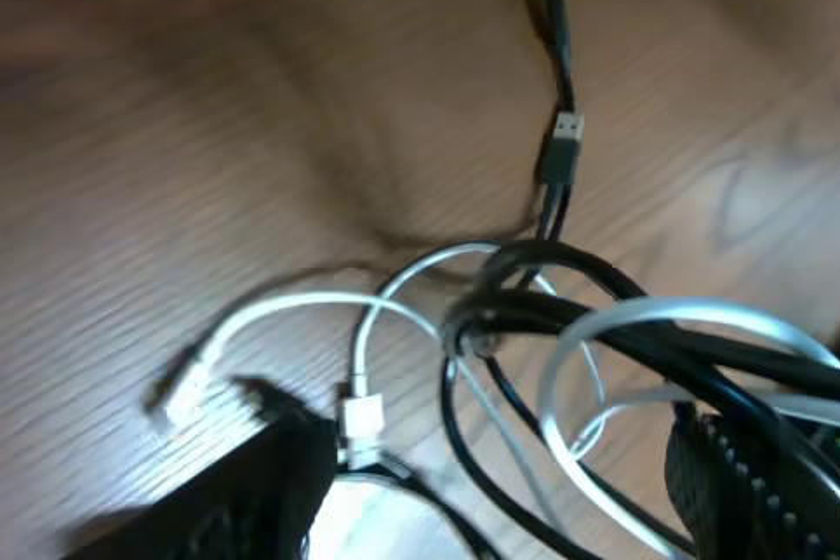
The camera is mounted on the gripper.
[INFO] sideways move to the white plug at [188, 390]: 10.1 centimetres left
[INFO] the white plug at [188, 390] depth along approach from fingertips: 7.1 centimetres
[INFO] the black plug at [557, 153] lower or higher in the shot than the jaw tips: higher
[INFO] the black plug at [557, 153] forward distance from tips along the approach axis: 18.0 centimetres
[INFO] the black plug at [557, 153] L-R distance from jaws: 2.4 centimetres right
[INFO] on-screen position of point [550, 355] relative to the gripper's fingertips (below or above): above
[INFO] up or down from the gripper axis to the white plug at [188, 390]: down
